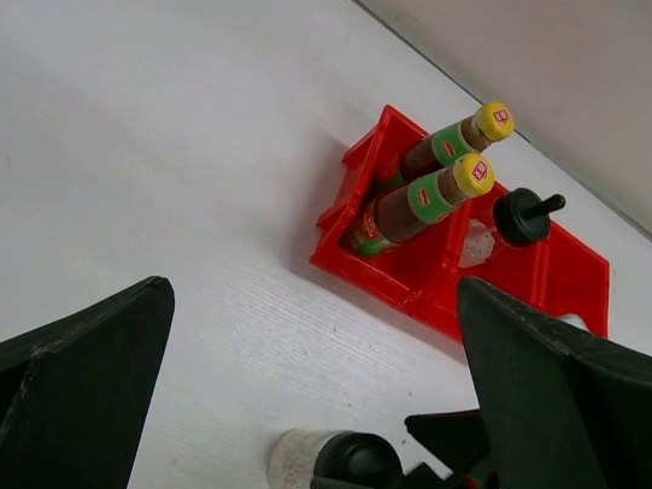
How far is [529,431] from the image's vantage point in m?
0.098

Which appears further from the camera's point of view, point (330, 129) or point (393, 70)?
point (393, 70)

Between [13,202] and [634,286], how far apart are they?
2.707 feet

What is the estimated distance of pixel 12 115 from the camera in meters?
0.390

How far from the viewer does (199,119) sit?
1.535ft

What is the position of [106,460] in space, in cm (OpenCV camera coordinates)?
(-5.0, 4.9, 10.7)

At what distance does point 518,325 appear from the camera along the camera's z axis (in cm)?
10.2

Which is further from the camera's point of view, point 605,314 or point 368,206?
point 605,314

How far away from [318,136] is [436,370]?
0.288 meters

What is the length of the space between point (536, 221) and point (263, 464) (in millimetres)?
354

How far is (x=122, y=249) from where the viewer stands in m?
0.398

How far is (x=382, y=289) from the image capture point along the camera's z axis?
46.8 centimetres

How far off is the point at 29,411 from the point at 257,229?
1.258ft

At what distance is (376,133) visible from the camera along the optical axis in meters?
0.469

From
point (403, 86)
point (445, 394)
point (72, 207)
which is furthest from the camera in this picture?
point (403, 86)

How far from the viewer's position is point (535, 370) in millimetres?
95

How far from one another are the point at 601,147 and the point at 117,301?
0.787 m

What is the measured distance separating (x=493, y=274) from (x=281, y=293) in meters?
0.272

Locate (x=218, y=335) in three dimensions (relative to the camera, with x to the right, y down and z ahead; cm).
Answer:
(-9.3, 7.9, 41.4)

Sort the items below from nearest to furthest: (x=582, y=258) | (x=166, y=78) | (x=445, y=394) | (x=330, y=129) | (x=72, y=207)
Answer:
(x=72, y=207), (x=166, y=78), (x=445, y=394), (x=330, y=129), (x=582, y=258)

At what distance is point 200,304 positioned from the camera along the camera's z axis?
1.360ft

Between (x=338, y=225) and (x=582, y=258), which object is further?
(x=582, y=258)

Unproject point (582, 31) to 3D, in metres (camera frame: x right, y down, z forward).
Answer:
(0.328, -0.272, 0.587)
